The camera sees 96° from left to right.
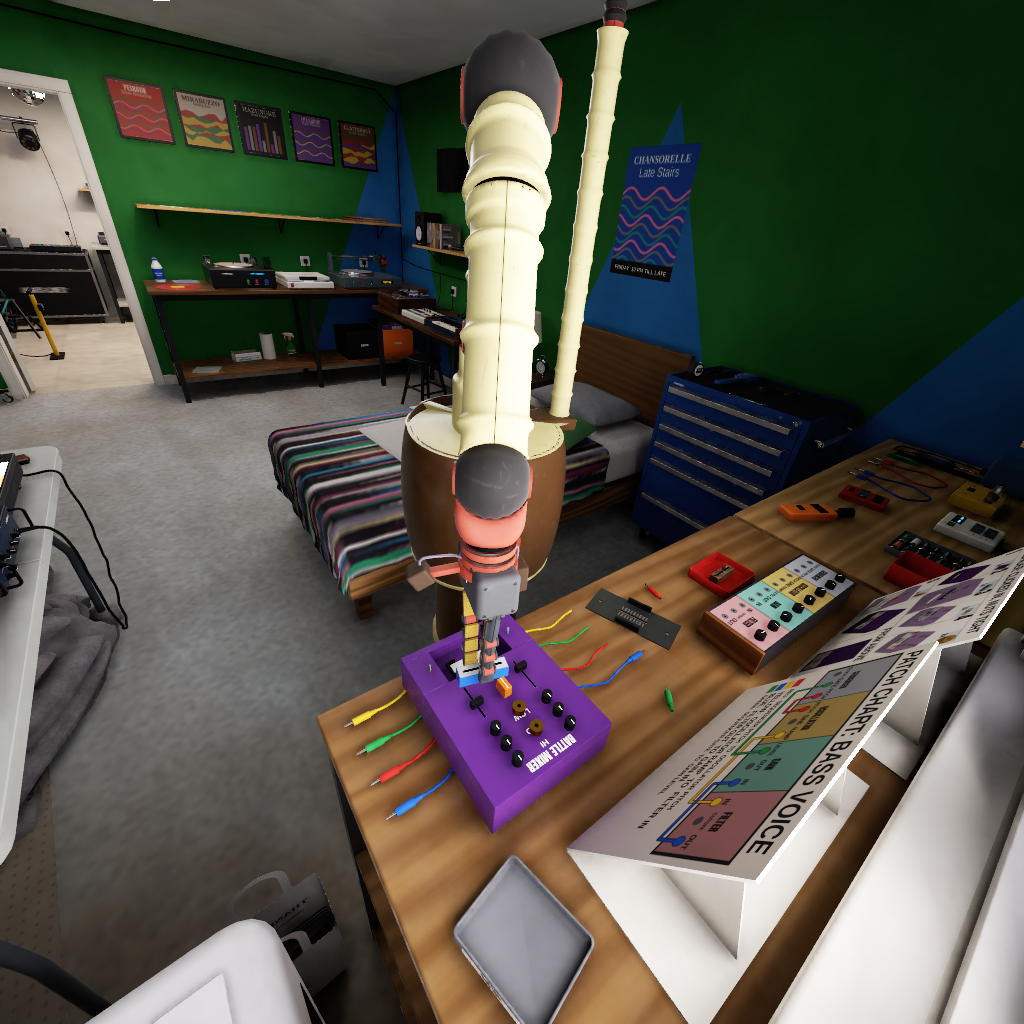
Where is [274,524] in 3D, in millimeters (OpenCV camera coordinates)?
(-1327, 70, 2580)

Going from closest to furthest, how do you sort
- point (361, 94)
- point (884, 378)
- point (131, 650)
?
point (131, 650), point (884, 378), point (361, 94)

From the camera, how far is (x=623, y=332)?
2.936 meters

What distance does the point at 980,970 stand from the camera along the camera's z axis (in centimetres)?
43.8

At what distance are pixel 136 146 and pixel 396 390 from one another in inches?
100.66

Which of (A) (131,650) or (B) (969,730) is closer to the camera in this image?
(B) (969,730)

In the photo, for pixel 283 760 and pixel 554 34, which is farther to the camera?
pixel 554 34

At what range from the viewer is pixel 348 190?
441.9 cm

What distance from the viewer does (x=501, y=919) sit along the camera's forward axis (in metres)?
0.508

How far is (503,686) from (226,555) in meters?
2.191

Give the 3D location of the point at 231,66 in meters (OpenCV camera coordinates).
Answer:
(-2.180, -3.463, 3.590)

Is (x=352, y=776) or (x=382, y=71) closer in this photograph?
(x=352, y=776)

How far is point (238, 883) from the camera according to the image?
122.1 centimetres

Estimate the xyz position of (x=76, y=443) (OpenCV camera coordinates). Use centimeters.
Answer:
(-301.4, -47.4, 319.7)

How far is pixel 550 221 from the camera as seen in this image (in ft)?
10.440

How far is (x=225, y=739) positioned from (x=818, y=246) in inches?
118.58

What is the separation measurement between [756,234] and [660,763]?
2443 mm

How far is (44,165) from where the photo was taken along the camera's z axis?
5460 mm

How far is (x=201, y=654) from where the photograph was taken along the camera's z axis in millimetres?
1817

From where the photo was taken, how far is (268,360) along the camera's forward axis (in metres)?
4.441

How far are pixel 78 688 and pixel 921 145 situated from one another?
3.549 meters

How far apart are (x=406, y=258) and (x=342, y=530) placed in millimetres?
4263

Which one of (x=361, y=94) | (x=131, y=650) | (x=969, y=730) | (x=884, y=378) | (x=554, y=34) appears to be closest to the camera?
(x=969, y=730)
